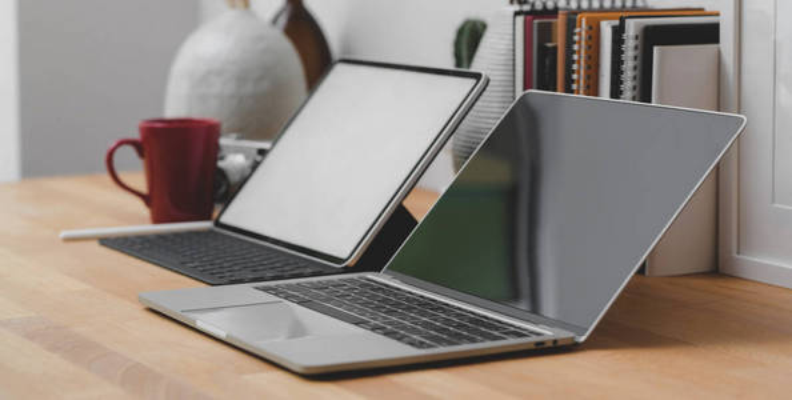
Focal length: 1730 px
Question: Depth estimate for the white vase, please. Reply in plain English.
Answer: Approximately 1.86 m.

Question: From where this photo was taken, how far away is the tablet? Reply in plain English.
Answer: I'd estimate 1.49 m.

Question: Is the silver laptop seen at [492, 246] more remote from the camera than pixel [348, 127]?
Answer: No

